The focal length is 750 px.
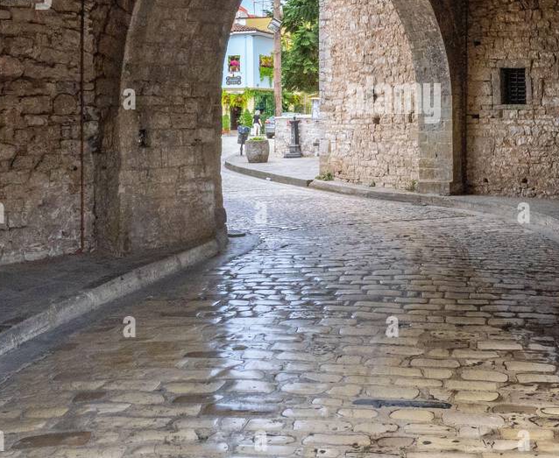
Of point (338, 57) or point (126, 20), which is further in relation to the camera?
point (338, 57)

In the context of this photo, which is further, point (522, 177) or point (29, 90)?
point (522, 177)

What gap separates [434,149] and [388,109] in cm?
123

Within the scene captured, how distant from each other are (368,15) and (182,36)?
6435 mm

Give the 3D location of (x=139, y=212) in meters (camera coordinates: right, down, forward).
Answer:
(-1.26, -0.17, 7.19)

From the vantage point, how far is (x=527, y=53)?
35.7 feet

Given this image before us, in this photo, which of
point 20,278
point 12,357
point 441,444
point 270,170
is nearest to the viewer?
point 441,444

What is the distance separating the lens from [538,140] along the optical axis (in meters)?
10.9

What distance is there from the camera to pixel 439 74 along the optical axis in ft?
37.3

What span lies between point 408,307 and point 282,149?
16.1 m

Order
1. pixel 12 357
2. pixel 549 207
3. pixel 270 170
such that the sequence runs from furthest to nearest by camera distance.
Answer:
pixel 270 170 → pixel 549 207 → pixel 12 357

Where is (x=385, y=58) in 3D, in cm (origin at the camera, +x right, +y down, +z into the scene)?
(179, -290, 1242)

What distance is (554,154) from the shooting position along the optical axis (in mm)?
10743

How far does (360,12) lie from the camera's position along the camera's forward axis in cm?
1289

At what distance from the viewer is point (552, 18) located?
34.6 feet

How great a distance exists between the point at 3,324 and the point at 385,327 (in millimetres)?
2391

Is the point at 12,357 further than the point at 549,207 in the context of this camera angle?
No

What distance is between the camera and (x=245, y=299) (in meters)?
5.93

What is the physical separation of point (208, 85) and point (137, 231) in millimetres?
1588

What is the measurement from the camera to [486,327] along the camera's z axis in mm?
5001

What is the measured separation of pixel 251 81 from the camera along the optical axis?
5162 centimetres

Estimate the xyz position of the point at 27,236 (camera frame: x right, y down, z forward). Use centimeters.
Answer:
(-214, 3, 692)

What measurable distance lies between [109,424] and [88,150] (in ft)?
12.7
